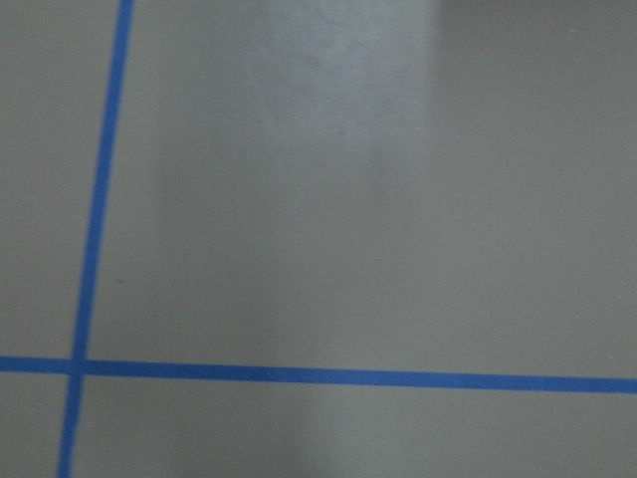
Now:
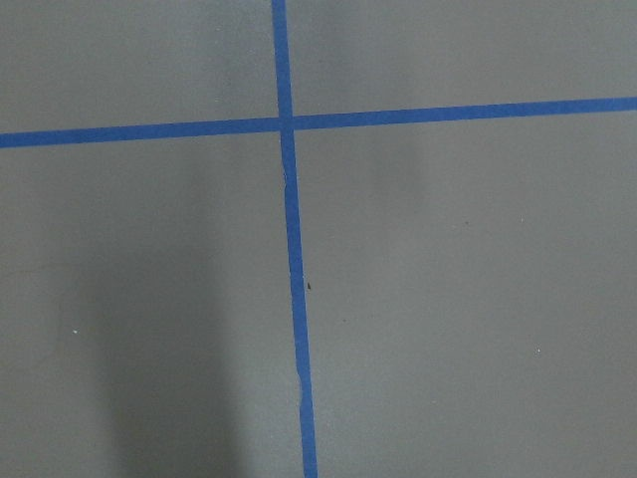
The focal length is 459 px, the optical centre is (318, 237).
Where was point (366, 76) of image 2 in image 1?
out of view
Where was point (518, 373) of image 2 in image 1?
out of view
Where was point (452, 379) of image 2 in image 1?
out of view
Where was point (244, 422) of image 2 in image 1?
out of view
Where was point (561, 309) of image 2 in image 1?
out of view
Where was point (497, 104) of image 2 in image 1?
out of view
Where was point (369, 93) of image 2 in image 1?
out of view
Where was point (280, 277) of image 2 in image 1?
out of view
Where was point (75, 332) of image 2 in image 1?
out of view
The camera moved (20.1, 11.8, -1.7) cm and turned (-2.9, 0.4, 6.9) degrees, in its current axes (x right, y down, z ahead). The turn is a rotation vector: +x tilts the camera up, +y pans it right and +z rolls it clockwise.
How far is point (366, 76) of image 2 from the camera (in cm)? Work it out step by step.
In image 1: out of view, so can't triangulate
Estimated depth ≈ 34.1 cm
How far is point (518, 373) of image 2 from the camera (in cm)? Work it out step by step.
In image 1: out of view, so can't triangulate
Estimated depth ≈ 35.2 cm
